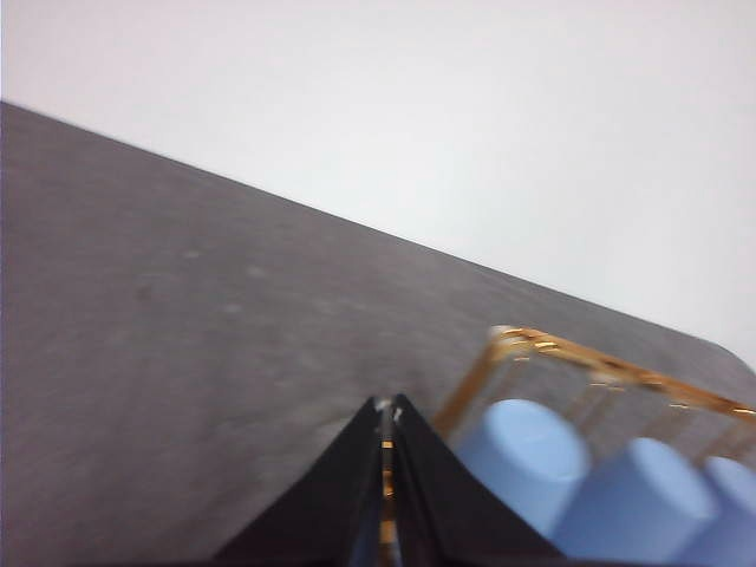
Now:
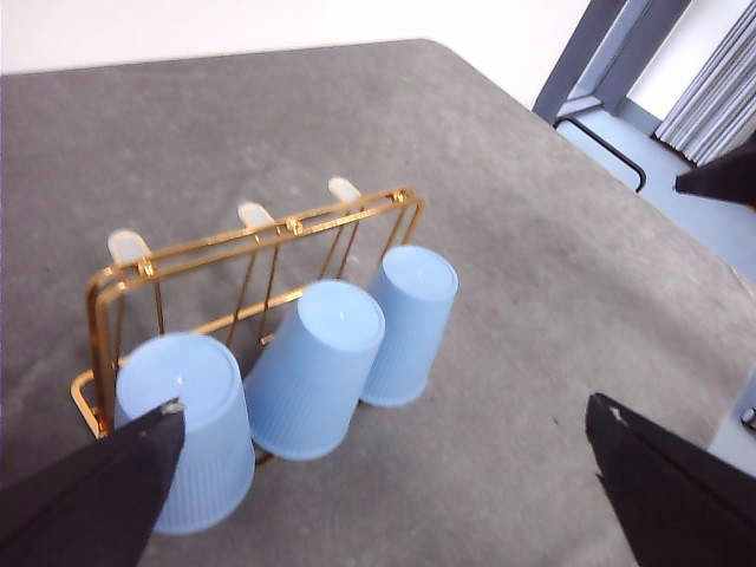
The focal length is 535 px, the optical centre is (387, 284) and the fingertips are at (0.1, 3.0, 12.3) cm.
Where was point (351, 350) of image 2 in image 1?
[682, 510]
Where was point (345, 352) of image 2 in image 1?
[675, 509]
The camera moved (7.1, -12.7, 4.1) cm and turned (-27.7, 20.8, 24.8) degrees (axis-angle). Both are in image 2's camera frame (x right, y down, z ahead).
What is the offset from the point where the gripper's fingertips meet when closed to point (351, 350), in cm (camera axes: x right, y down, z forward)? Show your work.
Same point in image 1: (682, 510)
Lens distortion: small
With the camera's turn undone = (682, 510) rotated by (27.7, -20.8, -24.8) degrees = (464, 151)
Parallax in y = 151 - 350 = -199 px
Pixels from centre = 151 - 284 = -133 px
Depth = (focal length * move down - pixels from centre * move ahead) / parallax = (535 * (-12.7) - (-133) * 4.1) / (-199) = (-6794.5 - (-545.3)) / (-199) = -6249.2 / (-199) = 31.4 cm
Right of the camera = (x - centre x) * depth / focal length = (351 - 387) * 31.4 / 535 = -2.1 cm
Down from the camera = (y - centre y) * depth / focal length = (350 - 284) * 31.4 / 535 = 3.9 cm
From the fingertips = (right, down, depth) - fingertips = (-2.1, 3.9, 31.4) - (0.1, 3.0, 12.3) = (-2.2, 0.9, 19.1) cm
Between the fingers? no
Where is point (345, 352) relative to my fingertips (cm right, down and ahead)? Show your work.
Same point in image 1: (675, 509)
Lens distortion: small
With the camera's turn undone = (675, 509) rotated by (27.7, -20.8, -24.8) degrees = (459, 153)
Parallax in y = 153 - 352 = -199 px
Pixels from centre = 153 - 284 = -131 px
Depth = (focal length * move down - pixels from centre * move ahead) / parallax = (535 * (-12.7) - (-131) * 4.1) / (-199) = (-6794.5 - (-537.1)) / (-199) = -6257.4 / (-199) = 31.4 cm
Right of the camera = (x - centre x) * depth / focal length = (345 - 387) * 31.4 / 535 = -2.5 cm
Down from the camera = (y - centre y) * depth / focal length = (352 - 284) * 31.4 / 535 = 4.0 cm
From the fingertips = (right, down, depth) - fingertips = (-2.5, 4.0, 31.4) - (0.1, 3.0, 12.3) = (-2.6, 1.0, 19.1) cm
Between the fingers? no
